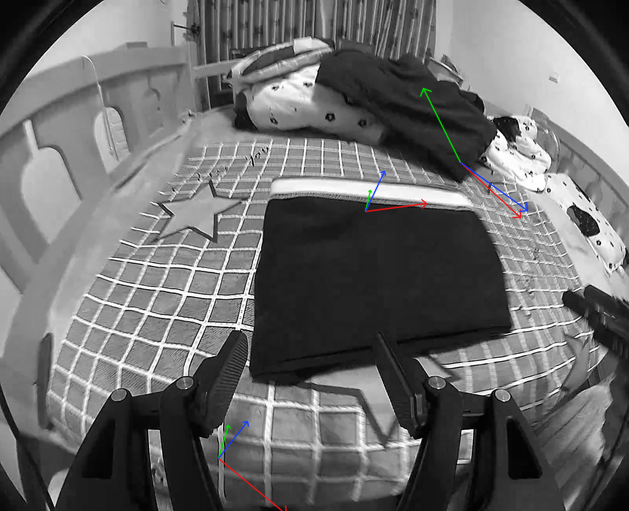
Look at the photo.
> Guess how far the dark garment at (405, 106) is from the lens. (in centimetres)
About 46.2 centimeters.
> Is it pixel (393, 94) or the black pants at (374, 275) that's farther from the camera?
I'd go with pixel (393, 94).
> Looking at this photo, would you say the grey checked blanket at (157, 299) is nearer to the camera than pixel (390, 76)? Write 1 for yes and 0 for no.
1
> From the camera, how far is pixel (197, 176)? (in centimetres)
I'd say 46.6 centimeters.
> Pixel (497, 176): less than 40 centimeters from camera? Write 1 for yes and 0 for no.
0
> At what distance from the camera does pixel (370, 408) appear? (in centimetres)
I'd say 19.5 centimeters.
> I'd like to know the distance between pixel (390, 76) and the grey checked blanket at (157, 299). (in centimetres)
Roughly 72.5 centimeters in a straight line.
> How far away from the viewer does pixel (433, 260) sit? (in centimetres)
Close to 27.0 centimeters.
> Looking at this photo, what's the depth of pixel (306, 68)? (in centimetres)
It's 55.2 centimeters away.
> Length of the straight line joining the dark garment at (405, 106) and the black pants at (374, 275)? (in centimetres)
About 49.2 centimeters, straight-line.
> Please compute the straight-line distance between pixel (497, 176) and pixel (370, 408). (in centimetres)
About 78.5 centimeters apart.
